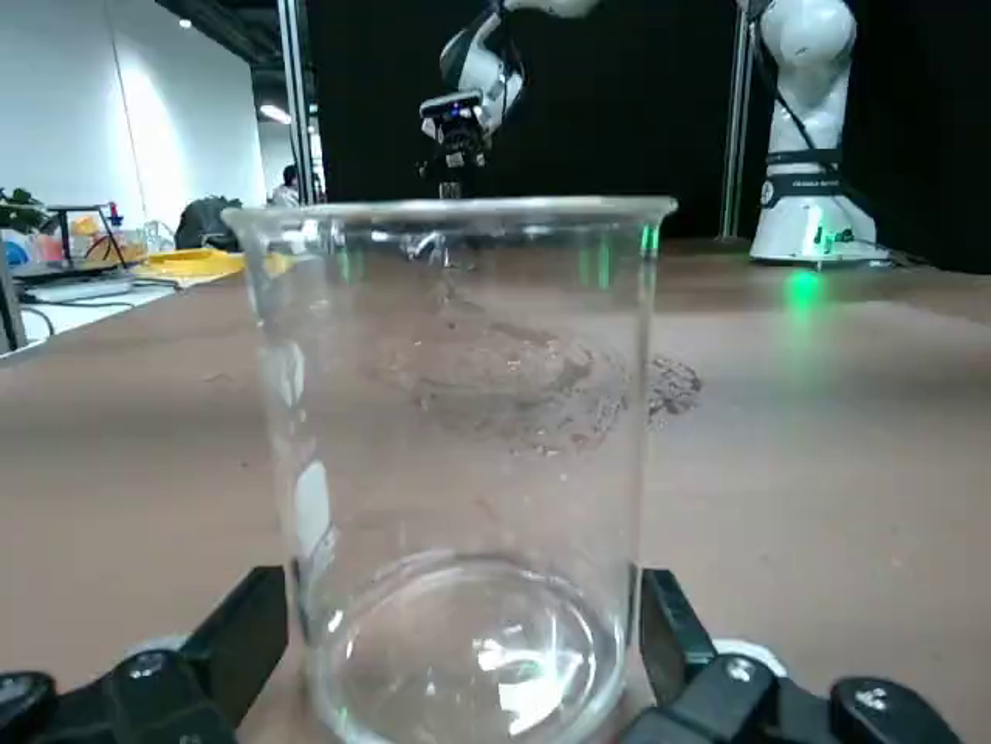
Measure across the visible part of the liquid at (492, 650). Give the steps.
Physical size: about 7.8 cm
Endpoints: (318, 650), (623, 650)
Size in the image = 623 - 318 = 305 px
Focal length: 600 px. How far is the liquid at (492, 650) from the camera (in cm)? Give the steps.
Distance from the camera = focal length * physical size / size in the image = 600 * 7.8 / 305 = 15.3 cm
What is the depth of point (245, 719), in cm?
14.5
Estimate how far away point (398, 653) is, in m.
0.147
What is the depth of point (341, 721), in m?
0.141
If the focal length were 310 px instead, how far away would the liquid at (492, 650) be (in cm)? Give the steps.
Distance from the camera = focal length * physical size / size in the image = 310 * 7.8 / 305 = 7.9 cm
